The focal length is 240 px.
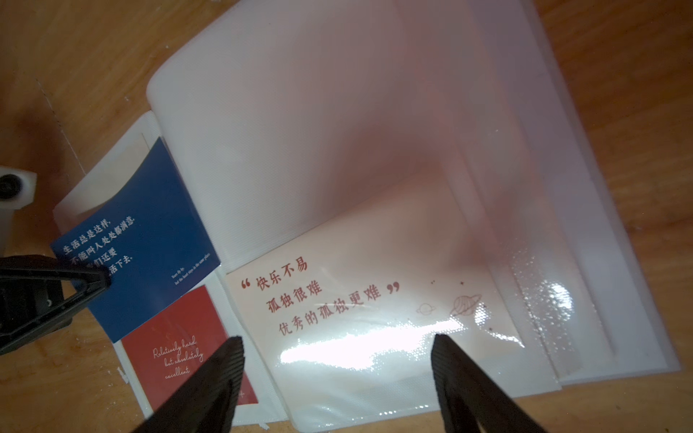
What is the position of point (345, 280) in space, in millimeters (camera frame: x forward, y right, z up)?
(143, 3, -37)

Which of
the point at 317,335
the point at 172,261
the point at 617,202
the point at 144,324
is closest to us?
the point at 617,202

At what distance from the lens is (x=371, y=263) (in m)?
0.139

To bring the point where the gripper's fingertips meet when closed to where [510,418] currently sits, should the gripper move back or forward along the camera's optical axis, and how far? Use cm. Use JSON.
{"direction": "back", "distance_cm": 3.7}

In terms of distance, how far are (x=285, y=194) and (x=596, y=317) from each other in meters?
0.171

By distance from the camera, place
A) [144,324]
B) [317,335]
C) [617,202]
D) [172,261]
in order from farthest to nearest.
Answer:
1. [144,324]
2. [172,261]
3. [317,335]
4. [617,202]

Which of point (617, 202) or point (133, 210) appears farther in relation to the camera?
point (133, 210)

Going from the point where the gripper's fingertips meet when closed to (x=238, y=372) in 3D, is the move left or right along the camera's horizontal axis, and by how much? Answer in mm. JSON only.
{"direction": "left", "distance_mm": 39}

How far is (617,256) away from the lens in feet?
0.368

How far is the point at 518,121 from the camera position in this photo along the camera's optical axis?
117mm

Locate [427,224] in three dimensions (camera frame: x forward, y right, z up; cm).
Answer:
(13.0, 4.7, -0.6)

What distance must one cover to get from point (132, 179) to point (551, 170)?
0.914ft

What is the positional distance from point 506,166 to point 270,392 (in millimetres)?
217

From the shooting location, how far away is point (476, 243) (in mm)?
126

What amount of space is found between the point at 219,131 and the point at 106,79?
141mm

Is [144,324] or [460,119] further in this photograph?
[144,324]

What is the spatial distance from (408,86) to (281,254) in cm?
11.5

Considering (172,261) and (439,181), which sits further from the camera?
(172,261)

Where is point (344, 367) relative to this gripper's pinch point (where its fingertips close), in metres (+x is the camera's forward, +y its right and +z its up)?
(0.060, 0.002, -0.042)

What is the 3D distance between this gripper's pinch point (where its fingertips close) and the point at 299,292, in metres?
0.064

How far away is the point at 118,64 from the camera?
19.8 cm

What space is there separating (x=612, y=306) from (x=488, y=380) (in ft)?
0.325

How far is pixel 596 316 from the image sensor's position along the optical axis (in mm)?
118

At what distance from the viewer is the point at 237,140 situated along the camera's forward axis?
6.06 inches

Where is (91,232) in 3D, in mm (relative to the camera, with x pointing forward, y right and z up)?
(213, -219, -17)

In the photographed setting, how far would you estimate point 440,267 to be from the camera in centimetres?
13.1

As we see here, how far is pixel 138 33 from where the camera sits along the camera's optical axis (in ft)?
0.611
